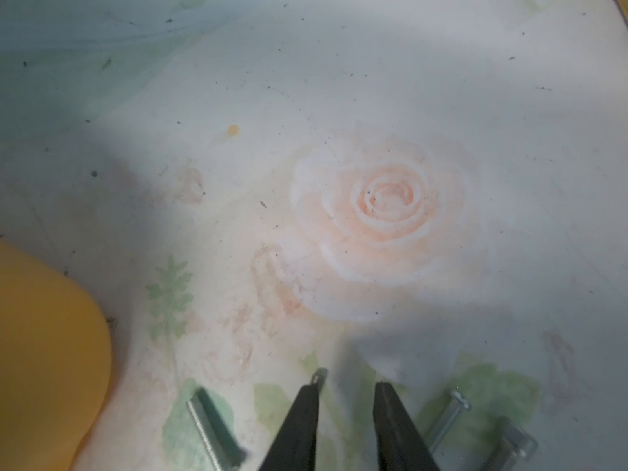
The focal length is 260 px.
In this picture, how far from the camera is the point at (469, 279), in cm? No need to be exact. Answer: It's 12 centimeters away.
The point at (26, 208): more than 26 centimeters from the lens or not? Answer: No.
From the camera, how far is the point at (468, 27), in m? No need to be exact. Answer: Approximately 0.15 meters.
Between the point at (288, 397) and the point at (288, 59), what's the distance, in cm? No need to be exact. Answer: Looks like 16 centimeters.
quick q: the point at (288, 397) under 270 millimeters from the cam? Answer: Yes.
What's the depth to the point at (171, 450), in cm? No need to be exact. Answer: I'd estimate 11 centimeters.
